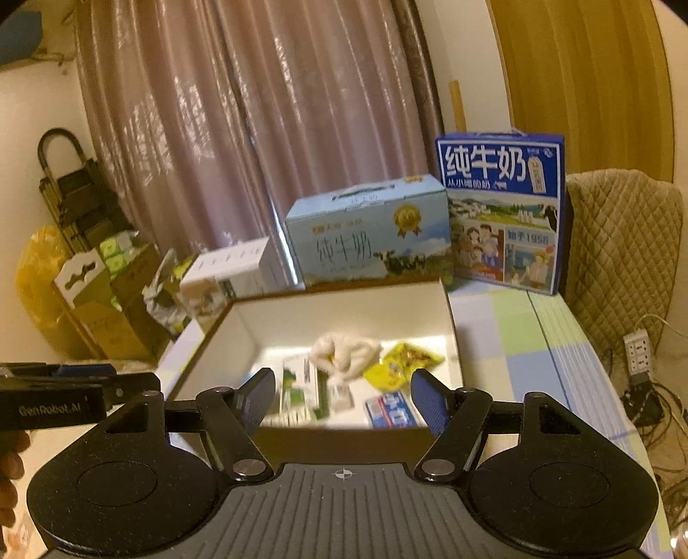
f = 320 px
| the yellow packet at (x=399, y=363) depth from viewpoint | 45.4 centimeters |
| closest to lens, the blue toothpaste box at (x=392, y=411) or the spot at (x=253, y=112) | The blue toothpaste box at (x=392, y=411) |
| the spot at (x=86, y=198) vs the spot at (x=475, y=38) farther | The spot at (x=86, y=198) |
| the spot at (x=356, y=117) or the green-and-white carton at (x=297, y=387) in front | The green-and-white carton at (x=297, y=387) |
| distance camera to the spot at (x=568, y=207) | 50.5 centimeters |
